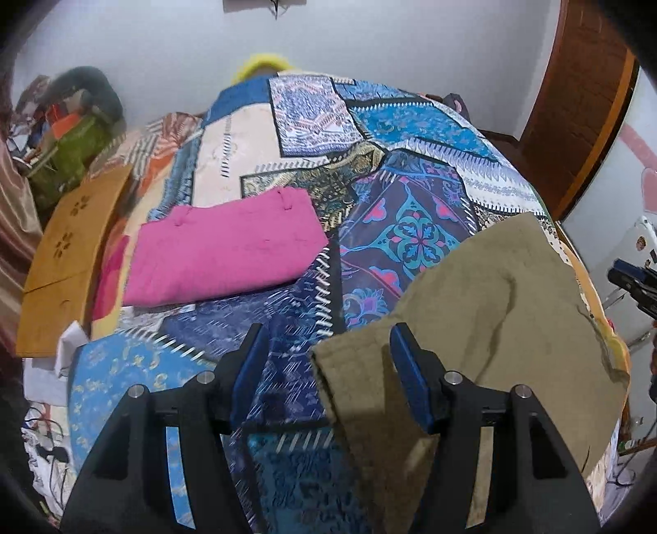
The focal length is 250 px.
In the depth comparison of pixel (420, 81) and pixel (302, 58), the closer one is pixel (302, 58).
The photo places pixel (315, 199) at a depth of 35.5cm.
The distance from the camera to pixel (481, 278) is 21.3cm.
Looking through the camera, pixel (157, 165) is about 59.1cm away.
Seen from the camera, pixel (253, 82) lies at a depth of 52.9cm.
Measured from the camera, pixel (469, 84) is 125.5cm away.
